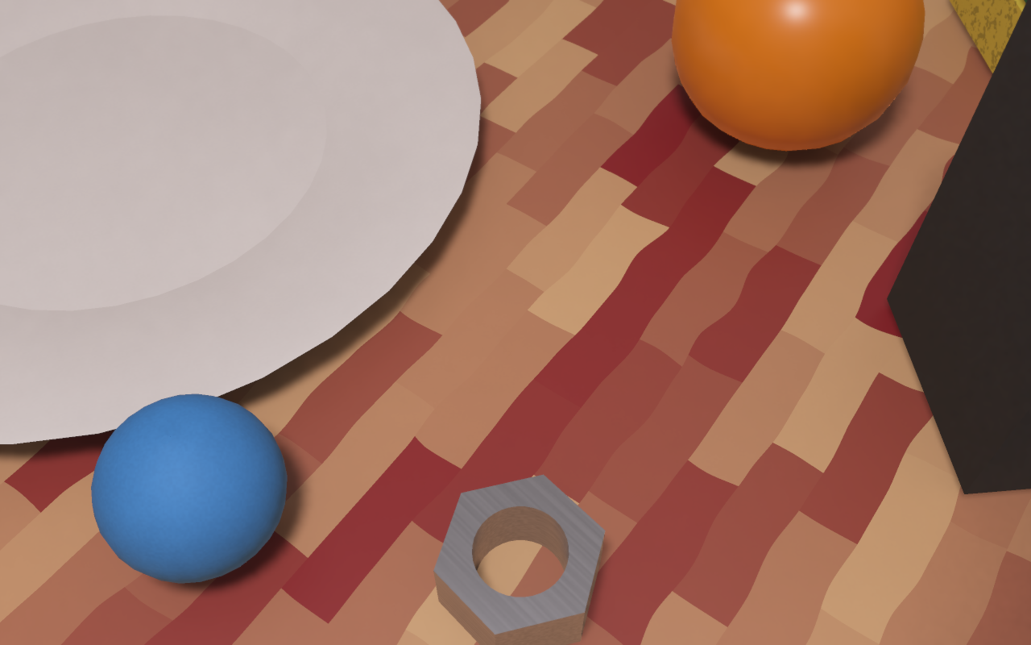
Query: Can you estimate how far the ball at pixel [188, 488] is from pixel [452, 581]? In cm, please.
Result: 5.6 cm.
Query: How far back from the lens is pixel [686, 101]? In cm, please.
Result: 31.9 cm.
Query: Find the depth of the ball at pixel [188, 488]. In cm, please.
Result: 19.6 cm.
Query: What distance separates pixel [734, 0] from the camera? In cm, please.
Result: 26.3 cm.
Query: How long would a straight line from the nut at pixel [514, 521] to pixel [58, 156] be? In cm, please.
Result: 18.3 cm.
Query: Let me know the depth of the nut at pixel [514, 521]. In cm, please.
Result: 22.1 cm.
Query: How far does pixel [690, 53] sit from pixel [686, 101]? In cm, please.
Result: 4.1 cm.
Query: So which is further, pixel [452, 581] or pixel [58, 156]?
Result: Pixel [58, 156].
